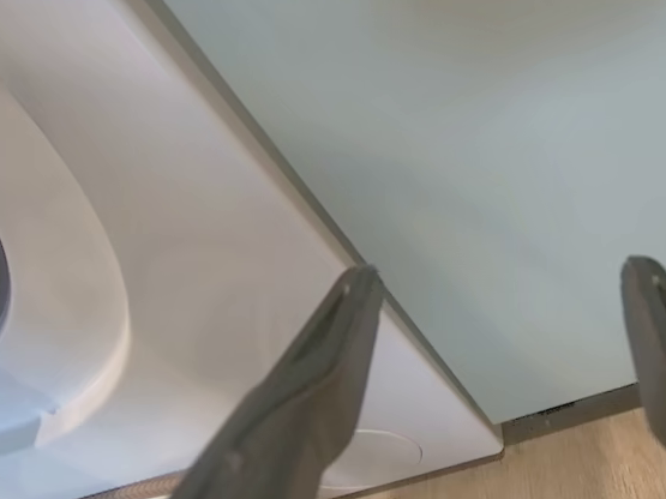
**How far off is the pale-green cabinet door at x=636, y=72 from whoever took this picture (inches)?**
9.2 in.

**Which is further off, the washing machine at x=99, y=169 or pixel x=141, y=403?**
Pixel x=141, y=403.

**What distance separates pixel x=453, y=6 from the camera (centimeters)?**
22.4 cm.

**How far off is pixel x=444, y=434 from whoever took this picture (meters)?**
0.478 m.

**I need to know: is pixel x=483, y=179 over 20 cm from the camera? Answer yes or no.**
Yes.

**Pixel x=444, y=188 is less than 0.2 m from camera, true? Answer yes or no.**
No.

